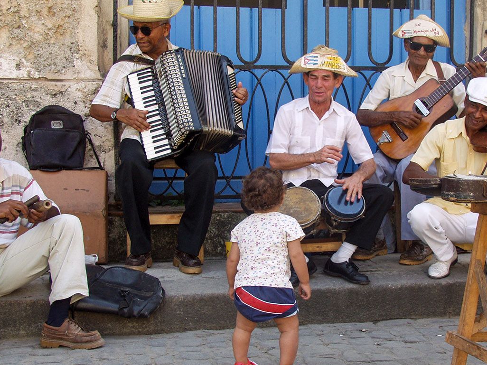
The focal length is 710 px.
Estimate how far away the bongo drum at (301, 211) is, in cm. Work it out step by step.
Edge pixels: (285, 192), (319, 222)
Physical span ~ 26.5 cm
Span in pixels = sqrt((319 - 285)**2 + (222 - 192)**2) = 45 px
Depth = focal length * physical span / span in pixels = 710 * 26.5 / 45 = 418.1 cm
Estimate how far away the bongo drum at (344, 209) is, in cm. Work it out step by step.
Edge pixels: (340, 185), (340, 232)
Physical span ~ 28.2 cm
Span in pixels = 232 - 185 = 47 px
Depth = focal length * physical span / span in pixels = 710 * 28.2 / 47 = 426.0 cm
